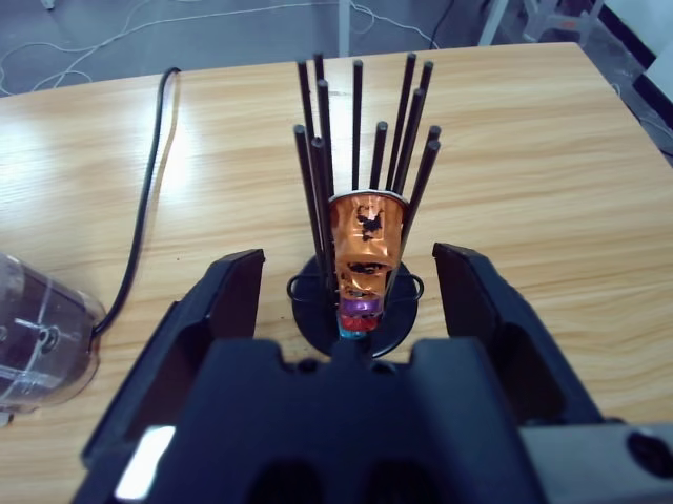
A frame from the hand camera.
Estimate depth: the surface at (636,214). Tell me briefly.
Close to 0.328 meters.

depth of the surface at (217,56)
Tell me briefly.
About 1.681 meters.

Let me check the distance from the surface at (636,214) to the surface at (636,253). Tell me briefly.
Looks like 0.052 meters.

